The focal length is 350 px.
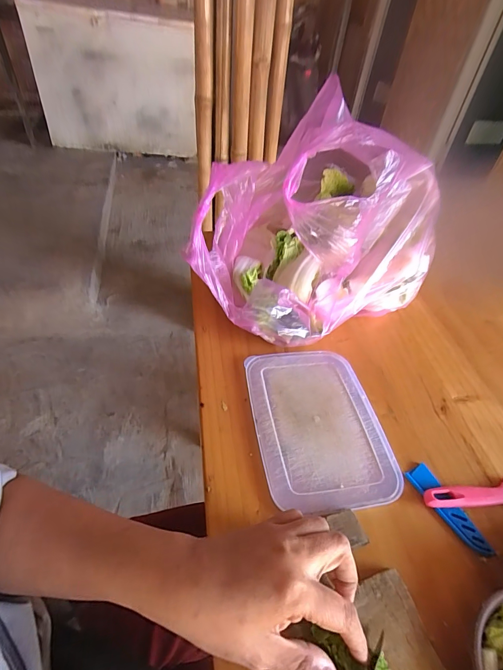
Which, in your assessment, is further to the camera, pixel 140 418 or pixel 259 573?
pixel 140 418

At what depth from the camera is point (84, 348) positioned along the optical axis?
4.642 feet

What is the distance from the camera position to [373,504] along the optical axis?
0.327 metres

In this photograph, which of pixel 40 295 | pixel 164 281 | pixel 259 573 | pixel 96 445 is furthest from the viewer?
pixel 164 281

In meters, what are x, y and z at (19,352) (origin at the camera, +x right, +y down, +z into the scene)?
(-0.916, 0.067, 1.377)

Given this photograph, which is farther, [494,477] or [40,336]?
[40,336]

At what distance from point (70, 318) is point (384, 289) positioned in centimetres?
143.7

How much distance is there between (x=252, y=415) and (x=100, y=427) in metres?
0.962

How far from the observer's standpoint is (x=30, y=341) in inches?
54.95

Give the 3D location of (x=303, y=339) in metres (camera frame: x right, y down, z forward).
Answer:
(0.066, 0.006, 0.442)

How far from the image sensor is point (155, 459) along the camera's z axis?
3.695ft

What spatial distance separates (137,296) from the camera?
1.719 meters

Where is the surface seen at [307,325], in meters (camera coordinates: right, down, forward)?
(0.070, -0.011, 0.438)

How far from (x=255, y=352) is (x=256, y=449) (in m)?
0.136

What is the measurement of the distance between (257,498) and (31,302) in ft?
5.033

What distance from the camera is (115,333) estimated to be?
1.508 meters

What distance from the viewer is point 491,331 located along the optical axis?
531 millimetres

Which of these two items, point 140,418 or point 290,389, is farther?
point 140,418

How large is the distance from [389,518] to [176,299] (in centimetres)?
144.3

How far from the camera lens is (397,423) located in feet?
1.319

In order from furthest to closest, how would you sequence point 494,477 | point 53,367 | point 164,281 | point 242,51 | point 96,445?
point 164,281 → point 53,367 → point 96,445 → point 242,51 → point 494,477

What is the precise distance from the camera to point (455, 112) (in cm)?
223.7

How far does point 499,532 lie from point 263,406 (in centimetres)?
25.0
